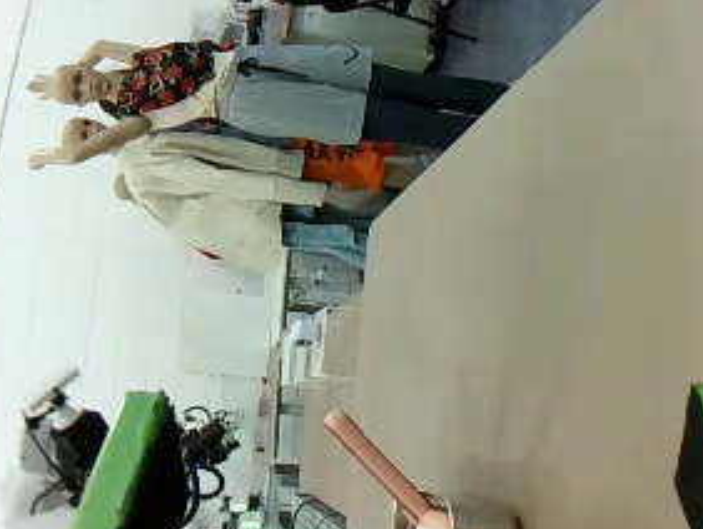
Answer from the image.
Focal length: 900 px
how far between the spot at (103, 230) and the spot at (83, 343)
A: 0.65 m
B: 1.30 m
A
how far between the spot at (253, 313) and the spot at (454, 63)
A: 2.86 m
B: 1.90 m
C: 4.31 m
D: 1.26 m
B
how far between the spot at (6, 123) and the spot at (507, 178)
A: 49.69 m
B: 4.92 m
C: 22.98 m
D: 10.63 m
B
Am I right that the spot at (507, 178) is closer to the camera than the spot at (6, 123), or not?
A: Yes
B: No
A
